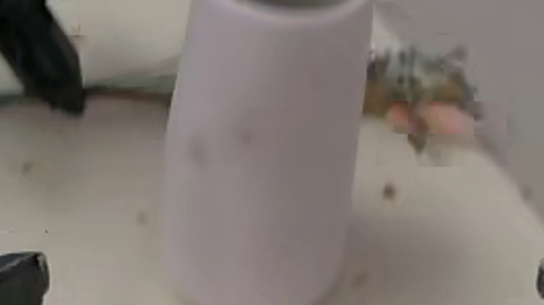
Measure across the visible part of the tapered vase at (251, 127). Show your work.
Physical size: about 6.6 cm
Edges: (170, 118), (358, 139)
Size in the image = sqrt((358 - 170)^2 + (139 - 118)^2) = 189 px
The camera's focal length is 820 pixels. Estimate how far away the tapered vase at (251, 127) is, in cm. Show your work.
Distance = focal length * physical size / size in the image = 820 * 6.6 / 189 = 28.6 cm
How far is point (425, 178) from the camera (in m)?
0.402
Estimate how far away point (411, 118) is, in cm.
43.1
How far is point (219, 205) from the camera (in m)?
0.287
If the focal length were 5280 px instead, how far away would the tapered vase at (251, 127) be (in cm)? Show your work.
Distance = focal length * physical size / size in the image = 5280 * 6.6 / 189 = 184.4 cm
